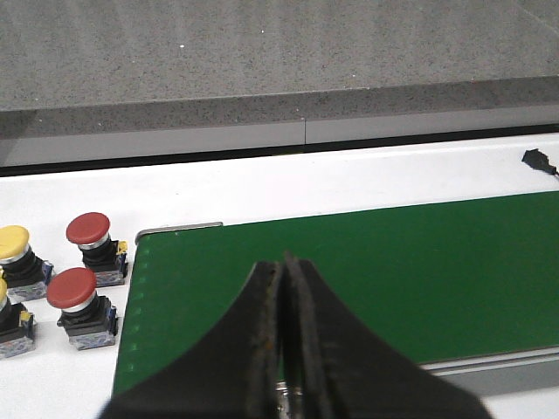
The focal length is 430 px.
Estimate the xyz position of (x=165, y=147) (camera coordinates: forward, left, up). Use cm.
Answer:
(56.8, 15.2, 5.6)

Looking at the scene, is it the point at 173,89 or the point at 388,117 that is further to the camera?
the point at 388,117

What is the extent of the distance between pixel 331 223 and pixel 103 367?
0.234 metres

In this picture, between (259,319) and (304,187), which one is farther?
(304,187)

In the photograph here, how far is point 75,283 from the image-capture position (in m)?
0.345

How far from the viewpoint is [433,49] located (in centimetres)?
59.3

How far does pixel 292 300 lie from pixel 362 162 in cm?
47.4

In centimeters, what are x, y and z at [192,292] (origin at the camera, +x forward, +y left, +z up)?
(34.4, 7.0, -8.2)

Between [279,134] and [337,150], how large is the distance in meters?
0.086

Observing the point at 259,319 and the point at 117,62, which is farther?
the point at 117,62

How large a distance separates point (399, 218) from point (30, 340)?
1.126ft

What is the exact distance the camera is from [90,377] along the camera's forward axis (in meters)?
0.363

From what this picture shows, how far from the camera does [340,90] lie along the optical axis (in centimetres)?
51.9

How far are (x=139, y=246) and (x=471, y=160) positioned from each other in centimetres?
42.6

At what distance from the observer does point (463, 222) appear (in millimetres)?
390

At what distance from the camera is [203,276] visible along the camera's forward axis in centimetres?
35.6

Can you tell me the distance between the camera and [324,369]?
6.7 cm

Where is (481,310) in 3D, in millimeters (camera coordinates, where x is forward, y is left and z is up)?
(322, -150, -90)

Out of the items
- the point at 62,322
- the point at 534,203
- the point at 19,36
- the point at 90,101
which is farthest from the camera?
the point at 19,36

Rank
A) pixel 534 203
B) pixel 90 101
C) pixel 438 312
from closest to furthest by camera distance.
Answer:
pixel 438 312 < pixel 534 203 < pixel 90 101

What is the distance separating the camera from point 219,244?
380 mm

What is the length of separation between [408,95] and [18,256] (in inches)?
17.89

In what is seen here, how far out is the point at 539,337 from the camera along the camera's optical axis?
303 millimetres
